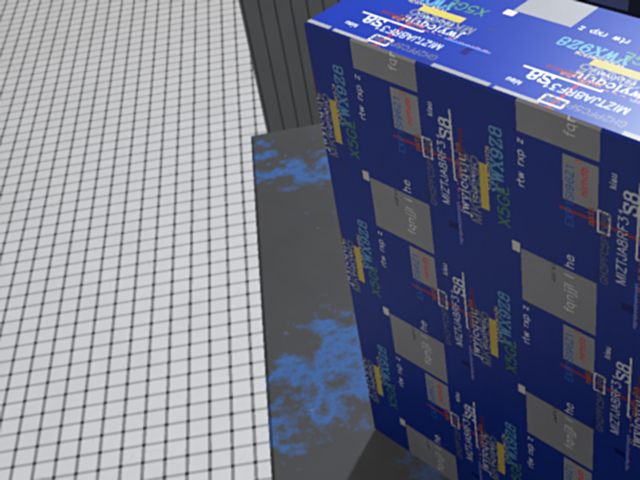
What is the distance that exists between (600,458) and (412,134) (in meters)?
0.13

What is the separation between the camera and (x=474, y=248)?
1.140 ft

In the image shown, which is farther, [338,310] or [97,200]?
[97,200]

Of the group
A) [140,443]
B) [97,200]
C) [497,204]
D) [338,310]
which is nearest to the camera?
[497,204]

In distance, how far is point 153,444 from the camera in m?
1.61

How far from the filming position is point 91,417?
167.7 cm

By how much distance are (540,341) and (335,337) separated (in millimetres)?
193

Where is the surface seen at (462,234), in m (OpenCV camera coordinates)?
(0.047, -0.002, 0.348)

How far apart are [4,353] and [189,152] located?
624mm

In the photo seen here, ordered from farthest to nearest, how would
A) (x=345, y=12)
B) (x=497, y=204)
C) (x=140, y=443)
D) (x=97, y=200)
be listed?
(x=97, y=200) > (x=140, y=443) > (x=345, y=12) > (x=497, y=204)

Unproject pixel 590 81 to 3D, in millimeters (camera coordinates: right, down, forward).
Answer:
(76, -45, 296)

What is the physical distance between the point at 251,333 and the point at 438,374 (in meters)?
1.38

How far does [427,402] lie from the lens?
0.43m

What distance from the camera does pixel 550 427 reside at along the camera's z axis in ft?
1.22

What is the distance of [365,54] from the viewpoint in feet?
1.10

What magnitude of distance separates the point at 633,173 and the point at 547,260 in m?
0.05

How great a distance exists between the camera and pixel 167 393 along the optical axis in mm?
1693

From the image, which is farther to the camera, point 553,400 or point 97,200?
point 97,200

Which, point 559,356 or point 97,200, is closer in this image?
point 559,356

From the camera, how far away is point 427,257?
371 millimetres

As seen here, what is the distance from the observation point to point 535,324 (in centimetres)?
34.5

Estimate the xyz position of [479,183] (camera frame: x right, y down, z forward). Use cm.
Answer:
(5.0, -1.8, 32.7)

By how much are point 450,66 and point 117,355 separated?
1.54 m
